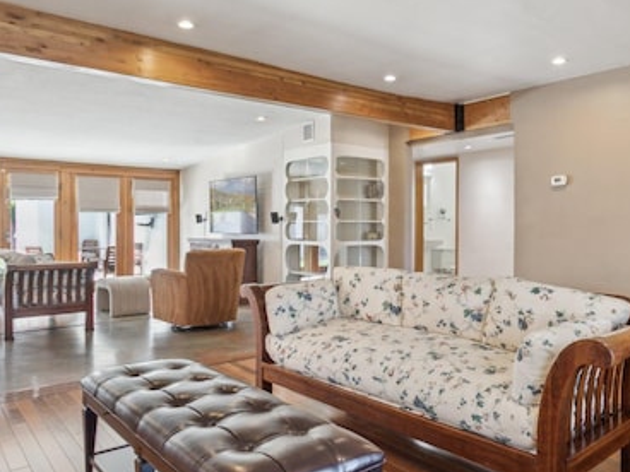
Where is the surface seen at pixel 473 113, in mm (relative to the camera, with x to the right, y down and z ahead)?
(1760, -1359, 5645)

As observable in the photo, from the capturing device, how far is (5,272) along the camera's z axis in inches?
216

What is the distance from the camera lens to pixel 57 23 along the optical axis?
11.2 ft

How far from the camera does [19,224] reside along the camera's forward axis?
9693 millimetres

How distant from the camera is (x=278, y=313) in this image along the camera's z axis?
3286 millimetres

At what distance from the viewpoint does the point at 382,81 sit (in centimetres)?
485

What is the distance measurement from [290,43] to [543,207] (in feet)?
9.40

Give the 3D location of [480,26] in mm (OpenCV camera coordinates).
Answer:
(1120, -1419, 3425)

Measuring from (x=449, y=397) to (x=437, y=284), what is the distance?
1.05 meters

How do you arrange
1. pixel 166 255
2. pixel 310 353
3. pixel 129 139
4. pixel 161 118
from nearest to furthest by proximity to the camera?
pixel 310 353, pixel 161 118, pixel 129 139, pixel 166 255

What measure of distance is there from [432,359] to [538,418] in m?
0.66

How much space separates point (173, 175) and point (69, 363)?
6.92 m

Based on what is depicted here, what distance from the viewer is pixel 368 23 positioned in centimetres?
341

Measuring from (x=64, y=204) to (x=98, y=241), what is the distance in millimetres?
940

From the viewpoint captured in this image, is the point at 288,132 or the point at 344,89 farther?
the point at 288,132

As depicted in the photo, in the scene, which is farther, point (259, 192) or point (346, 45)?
point (259, 192)

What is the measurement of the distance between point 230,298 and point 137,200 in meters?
5.59

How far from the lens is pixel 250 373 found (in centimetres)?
413

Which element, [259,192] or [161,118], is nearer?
[161,118]

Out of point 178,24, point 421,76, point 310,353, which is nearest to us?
point 310,353

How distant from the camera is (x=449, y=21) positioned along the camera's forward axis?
3349 millimetres

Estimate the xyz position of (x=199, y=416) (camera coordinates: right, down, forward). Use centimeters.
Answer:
(-40, 63, 191)

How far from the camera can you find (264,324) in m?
3.32
